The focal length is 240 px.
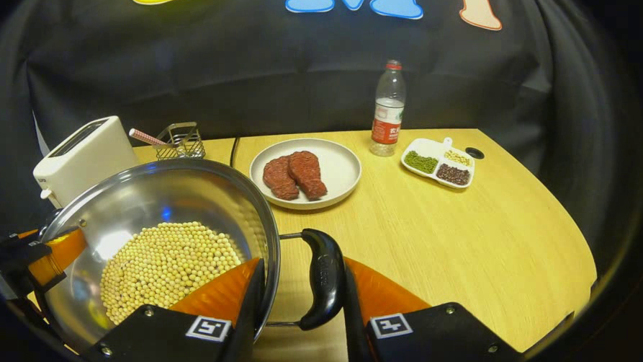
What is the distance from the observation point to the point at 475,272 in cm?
25.5

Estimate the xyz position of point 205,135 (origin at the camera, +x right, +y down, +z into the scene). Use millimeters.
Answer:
(-307, -134, 549)

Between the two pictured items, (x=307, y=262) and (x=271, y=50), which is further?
(x=271, y=50)

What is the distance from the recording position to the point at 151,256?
176mm

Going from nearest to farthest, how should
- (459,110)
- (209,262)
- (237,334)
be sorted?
(237,334)
(209,262)
(459,110)

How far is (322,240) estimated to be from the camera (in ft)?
0.463

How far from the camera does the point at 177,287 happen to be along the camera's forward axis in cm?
15.3

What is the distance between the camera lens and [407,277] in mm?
267

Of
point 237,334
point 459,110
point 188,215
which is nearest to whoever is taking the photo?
point 237,334

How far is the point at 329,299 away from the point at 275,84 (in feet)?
1.729

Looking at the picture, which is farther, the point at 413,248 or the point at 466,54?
the point at 466,54

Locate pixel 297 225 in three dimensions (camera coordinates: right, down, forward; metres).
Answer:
(-0.035, 0.077, 0.347)

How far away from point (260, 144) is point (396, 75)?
356 mm

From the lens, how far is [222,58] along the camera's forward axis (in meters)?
0.432

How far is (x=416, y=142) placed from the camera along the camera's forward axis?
1.693 feet

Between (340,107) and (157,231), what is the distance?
1.664ft

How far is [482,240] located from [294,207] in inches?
12.51

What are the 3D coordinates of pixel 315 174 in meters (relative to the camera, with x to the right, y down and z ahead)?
(-0.010, -0.012, 0.413)

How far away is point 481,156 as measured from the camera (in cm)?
49.5

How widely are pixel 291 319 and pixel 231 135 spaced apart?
51.0 cm

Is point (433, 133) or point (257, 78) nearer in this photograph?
point (257, 78)

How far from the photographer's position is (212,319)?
0.066 metres

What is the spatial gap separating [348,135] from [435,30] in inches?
16.56
